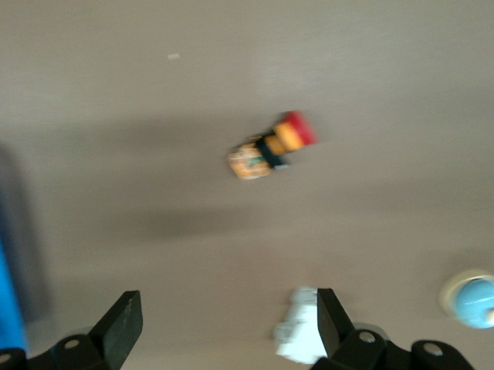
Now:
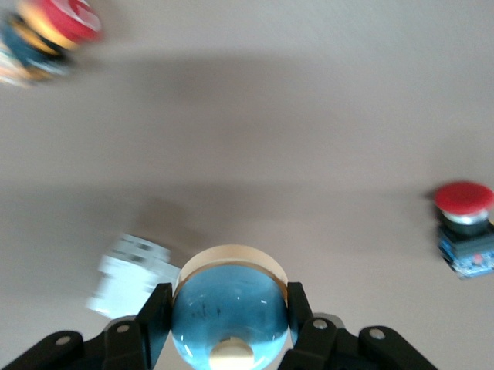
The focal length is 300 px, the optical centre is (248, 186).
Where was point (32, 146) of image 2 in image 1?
[235, 223]
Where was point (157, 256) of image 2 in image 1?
hidden
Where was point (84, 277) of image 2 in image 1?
[255, 330]
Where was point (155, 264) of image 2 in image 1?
hidden
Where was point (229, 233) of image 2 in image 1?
[384, 274]
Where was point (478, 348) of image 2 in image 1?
out of view
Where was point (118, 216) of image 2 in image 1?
[295, 272]
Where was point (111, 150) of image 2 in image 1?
[299, 219]
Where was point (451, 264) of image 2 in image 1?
out of view
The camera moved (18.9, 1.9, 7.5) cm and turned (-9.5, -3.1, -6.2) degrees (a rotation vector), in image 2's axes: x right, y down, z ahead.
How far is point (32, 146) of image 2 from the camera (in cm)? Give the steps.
Match in image 1: (235, 223)
Lens distortion: small
With the camera's turn undone = (235, 223) rotated by (9.5, 3.1, 6.2) degrees = (250, 172)
Disparity in x = 250 - 32 = 218 px
Pixels from centre = 250 - 248 = 2 px
Depth = (focal length * move right - pixels from centre * move ahead) / disparity = (300 * 18.9 - 2 * 7.5) / 218 = (5670 - 15) / 218 = 5655 / 218 = 25.9 cm
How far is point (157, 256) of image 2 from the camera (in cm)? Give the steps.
Match in image 1: hidden, so can't triangulate
Estimated depth ≈ 28.1 cm
